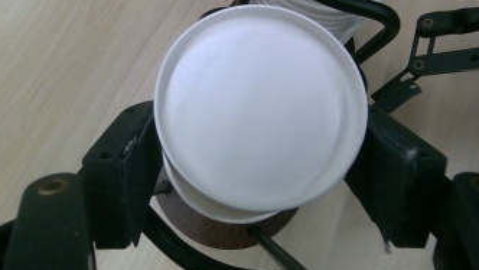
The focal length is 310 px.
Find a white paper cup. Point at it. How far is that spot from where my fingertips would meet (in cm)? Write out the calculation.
Where the fingertips would meet: pixel (246, 123), depth ~ 11.4 cm
White paper cup: pixel (260, 106), depth ~ 8.1 cm
Forward = object depth - fingertip depth = 8.1 - 11.4 = -3.3 cm
Right of the fingertips ~ 0.1 cm
Down from the fingertips ~ -0.7 cm
Straight-line distance = sqrt(forward**2 + right**2 + down**2) = sqrt((-3.3)**2 + 0.1**2 + (-0.7)**2) = 3.4 cm
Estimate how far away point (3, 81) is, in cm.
23.4
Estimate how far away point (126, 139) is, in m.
0.077
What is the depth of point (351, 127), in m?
0.078
